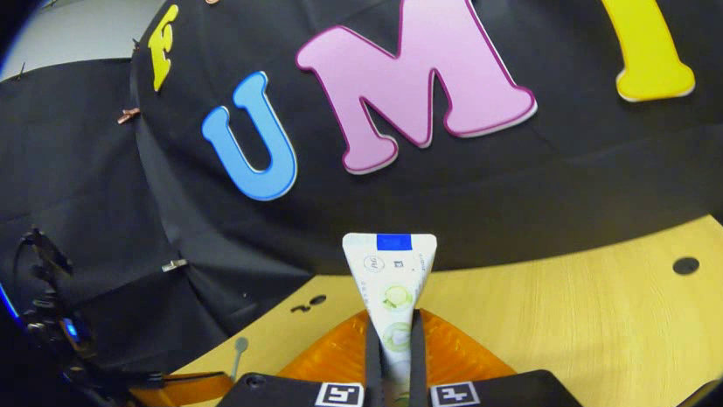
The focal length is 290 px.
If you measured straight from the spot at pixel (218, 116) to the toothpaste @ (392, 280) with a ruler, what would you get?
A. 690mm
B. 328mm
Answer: A.
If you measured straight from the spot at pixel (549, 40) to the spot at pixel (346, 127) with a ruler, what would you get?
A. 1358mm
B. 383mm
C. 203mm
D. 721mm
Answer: B.
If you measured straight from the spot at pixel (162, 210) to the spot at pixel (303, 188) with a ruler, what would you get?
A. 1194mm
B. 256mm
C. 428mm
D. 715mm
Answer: D.
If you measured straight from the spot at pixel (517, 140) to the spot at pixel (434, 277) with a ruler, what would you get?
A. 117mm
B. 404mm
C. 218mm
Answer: B.
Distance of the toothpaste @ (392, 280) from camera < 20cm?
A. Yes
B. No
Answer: A.
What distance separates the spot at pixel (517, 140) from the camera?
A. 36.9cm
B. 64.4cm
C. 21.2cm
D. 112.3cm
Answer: A.
